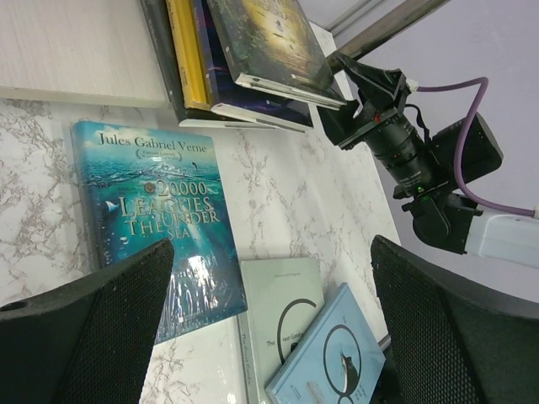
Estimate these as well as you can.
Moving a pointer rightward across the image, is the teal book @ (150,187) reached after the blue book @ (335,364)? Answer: No
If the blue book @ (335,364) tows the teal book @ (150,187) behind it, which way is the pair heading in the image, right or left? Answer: Right
